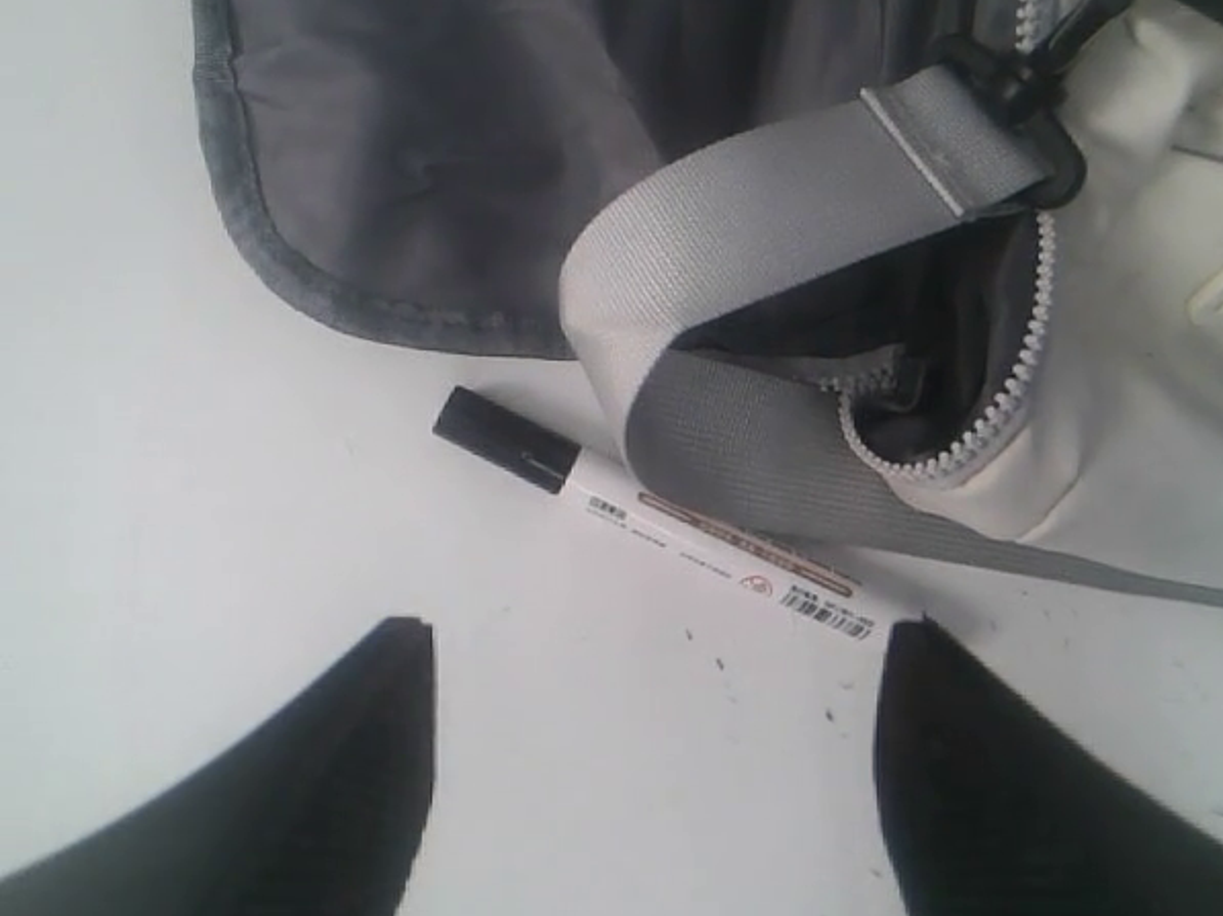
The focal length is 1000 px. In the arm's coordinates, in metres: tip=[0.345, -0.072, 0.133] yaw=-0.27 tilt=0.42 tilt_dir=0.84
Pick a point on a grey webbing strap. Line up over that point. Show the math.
Grey webbing strap: at (793, 201)
Where the gripper would land: (557, 548)
Error right in the image ≈ 0.042 m
Error up in the image ≈ 0.076 m
Image right, in the arm's axes = (cos(yaw), sin(yaw)) = (cos(-0.27), sin(-0.27)) = (0.964, -0.267)
Image up, in the arm's axes = (-sin(yaw), cos(yaw)) = (0.267, 0.964)
Move = error right × image right + error up × image up = 0.042 × (0.964, -0.267) + 0.076 × (0.267, 0.964) = (0.061, 0.062) m
Goal = tip + move = (0.345, -0.072) + (0.061, 0.062) = (0.406, -0.010) m
Length of the move = √(0.061² + 0.062²) = 0.087 m
Lined up before moving (within 0.02 m)? 0.087 ≥ 0.02, so no
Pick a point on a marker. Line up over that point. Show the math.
Marker: at (752, 562)
Where the gripper would land: (557, 548)
Error right in the image ≈ 0.046 m
Error up in the image ≈ -0.003 m
Image right, in the arm's axes = (cos(yaw), sin(yaw)) = (cos(-0.27), sin(-0.27)) = (0.964, -0.267)
Image up, in the arm's axes = (-sin(yaw), cos(yaw)) = (0.267, 0.964)
Move = error right × image right + error up × image up = 0.046 × (0.964, -0.267) + (-0.003) × (0.267, 0.964) = (0.044, -0.015) m
Goal = tip + move = (0.345, -0.072) + (0.044, -0.015) = (0.389, -0.087) m
Length of the move = √(0.044² + (-0.015)²) = 0.046 m
Lined up before moving (within 0.02 m)? 0.046 ≥ 0.02, so no
